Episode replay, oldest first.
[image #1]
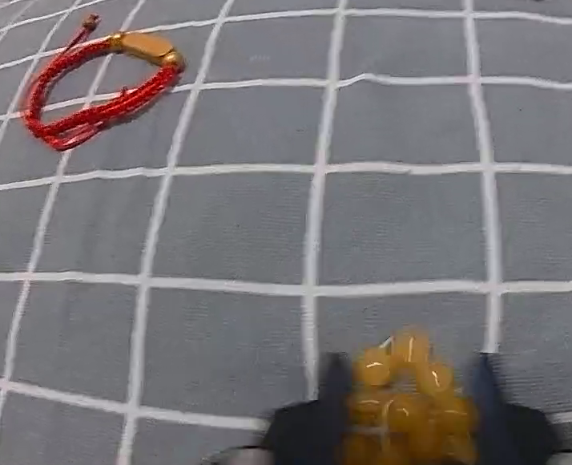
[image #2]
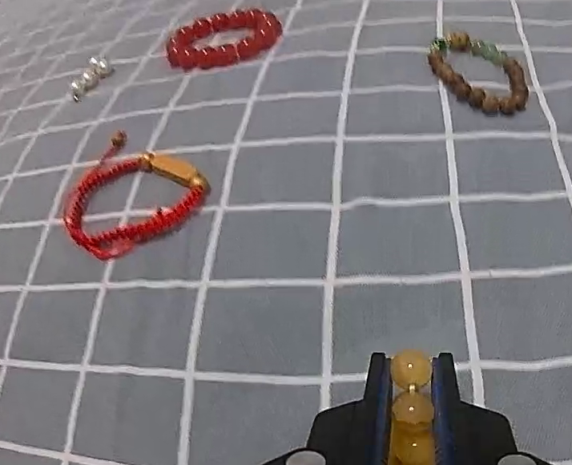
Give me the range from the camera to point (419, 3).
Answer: Approx. 29.5cm
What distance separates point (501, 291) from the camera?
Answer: Approx. 16.0cm
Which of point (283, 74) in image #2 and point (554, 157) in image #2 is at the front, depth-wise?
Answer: Point (554, 157) in image #2
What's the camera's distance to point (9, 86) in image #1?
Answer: Approx. 20.7cm
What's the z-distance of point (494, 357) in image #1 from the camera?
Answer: Approx. 10.7cm
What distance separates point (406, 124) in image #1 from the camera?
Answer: Approx. 14.6cm
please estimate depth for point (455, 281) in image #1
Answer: Approx. 12.0cm
